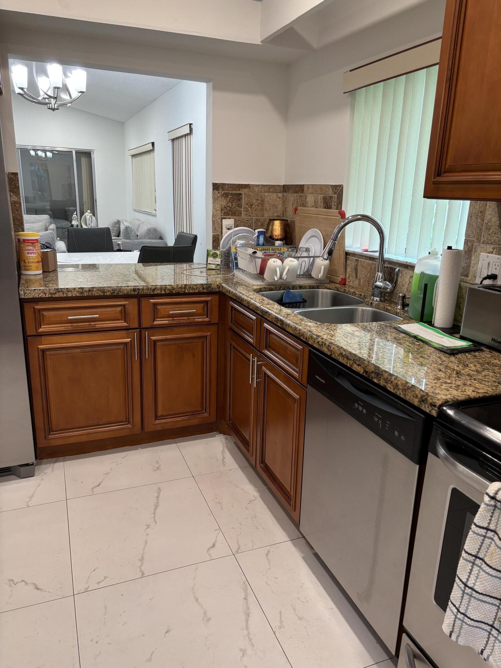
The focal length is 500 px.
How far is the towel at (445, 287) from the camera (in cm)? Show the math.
Edge pixels: (452, 248), (440, 328)
Physical size ≈ 29.9 cm
Apparent size = √((452 − 440)² + (328 − 248)²) = 81 px
Distance from the camera = focal length × physical size ÷ apparent size = 500 × 29.9 ÷ 81 = 184.6 cm
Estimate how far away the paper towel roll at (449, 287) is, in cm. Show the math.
Edge pixels: (452, 248), (439, 328)
Physical size ≈ 29.9 cm
Apparent size = √((452 − 439)² + (328 − 248)²) = 81 px
Distance from the camera = focal length × physical size ÷ apparent size = 500 × 29.9 ÷ 81 = 184.6 cm
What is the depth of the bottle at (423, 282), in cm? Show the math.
Edge pixels: (434, 249), (423, 321)
Physical size ≈ 29.7 cm
Apparent size = √((434 − 423)² + (321 − 249)²) = 73 px
Distance from the camera = focal length × physical size ÷ apparent size = 500 × 29.7 ÷ 73 = 203.4 cm
